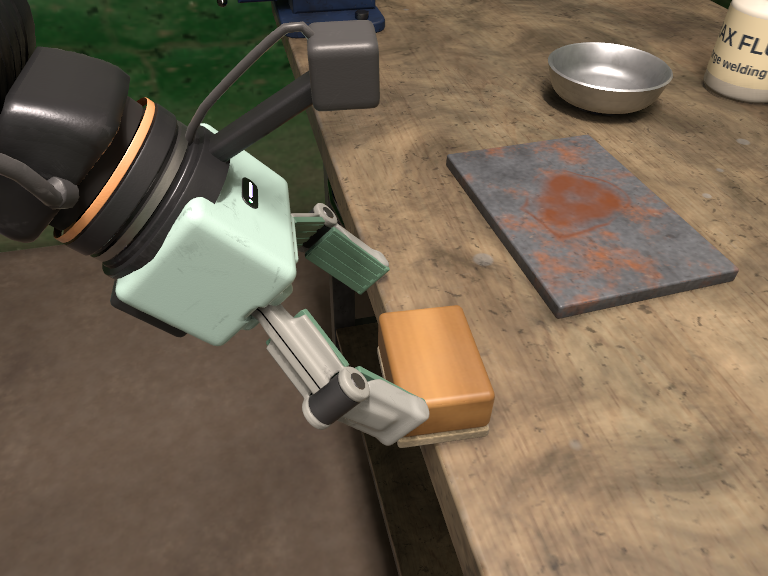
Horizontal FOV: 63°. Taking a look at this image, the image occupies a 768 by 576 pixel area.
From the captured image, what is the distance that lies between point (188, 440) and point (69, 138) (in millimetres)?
1270

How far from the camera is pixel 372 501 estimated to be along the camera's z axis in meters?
1.263

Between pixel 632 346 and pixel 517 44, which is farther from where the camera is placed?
pixel 517 44

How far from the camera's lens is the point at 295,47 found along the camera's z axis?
0.743 metres

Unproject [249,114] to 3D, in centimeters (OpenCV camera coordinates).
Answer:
(-4.9, -6.4, 22.9)

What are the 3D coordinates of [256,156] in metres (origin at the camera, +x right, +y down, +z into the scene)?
(-0.373, -0.385, 1.826)

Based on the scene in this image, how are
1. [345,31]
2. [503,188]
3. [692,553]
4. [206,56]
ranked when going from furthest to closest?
[206,56]
[503,188]
[692,553]
[345,31]

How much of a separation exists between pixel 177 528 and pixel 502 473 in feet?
3.511

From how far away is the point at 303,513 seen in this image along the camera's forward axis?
4.071ft

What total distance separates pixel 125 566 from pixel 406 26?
1053 millimetres

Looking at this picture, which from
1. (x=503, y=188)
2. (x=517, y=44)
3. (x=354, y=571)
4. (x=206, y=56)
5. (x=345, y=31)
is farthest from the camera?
(x=206, y=56)

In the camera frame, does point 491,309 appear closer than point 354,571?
Yes

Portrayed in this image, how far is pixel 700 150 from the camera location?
57.7cm

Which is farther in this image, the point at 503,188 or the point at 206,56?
the point at 206,56

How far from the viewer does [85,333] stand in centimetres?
159.4

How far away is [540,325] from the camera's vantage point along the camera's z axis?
0.403m

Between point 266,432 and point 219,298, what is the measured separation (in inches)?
47.26

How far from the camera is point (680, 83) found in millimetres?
687

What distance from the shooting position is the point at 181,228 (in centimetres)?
21.7

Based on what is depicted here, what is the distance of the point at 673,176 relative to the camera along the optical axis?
1.778 feet

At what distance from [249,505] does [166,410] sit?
322mm

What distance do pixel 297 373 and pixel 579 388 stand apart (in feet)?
0.614

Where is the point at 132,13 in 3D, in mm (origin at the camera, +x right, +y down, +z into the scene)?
(-605, -660, 1502)
